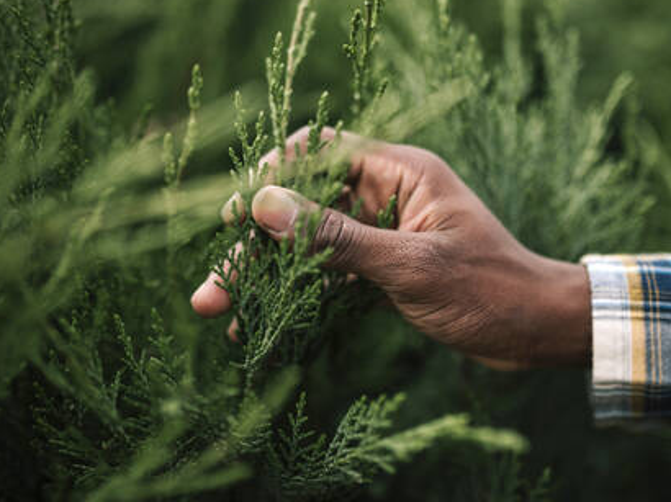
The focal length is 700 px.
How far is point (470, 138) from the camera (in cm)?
48.1
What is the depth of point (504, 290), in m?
0.40
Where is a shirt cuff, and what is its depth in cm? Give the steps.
Position in the image: (655, 337)
Edges: (647, 255), (663, 417)
Apparent size = √((663 − 647)² + (417 − 255)²) = 163 px
Actual size ≈ 9.3 cm
Distance = focal length × actual size ÷ apparent size = 700 × 9.3 ÷ 163 = 39.9 cm
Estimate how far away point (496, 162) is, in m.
0.49
